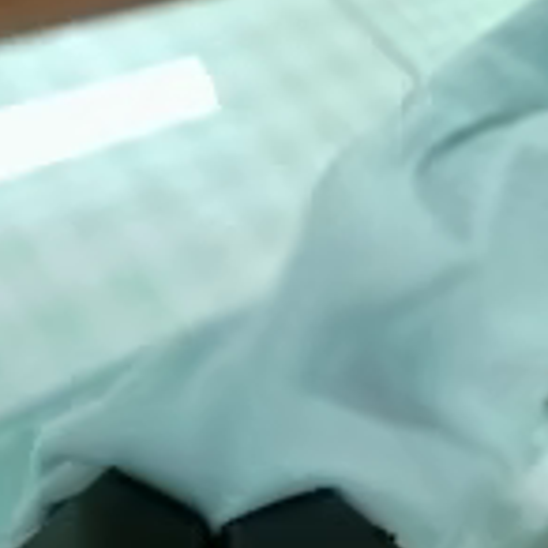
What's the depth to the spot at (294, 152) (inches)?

36.5 inches

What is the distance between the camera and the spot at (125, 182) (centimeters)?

83.0 centimeters

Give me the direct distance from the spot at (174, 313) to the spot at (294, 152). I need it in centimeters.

25.1 centimeters

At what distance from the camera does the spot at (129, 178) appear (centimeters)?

83.5 centimeters

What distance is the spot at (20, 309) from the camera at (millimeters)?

714 millimeters

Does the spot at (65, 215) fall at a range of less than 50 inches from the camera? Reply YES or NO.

YES

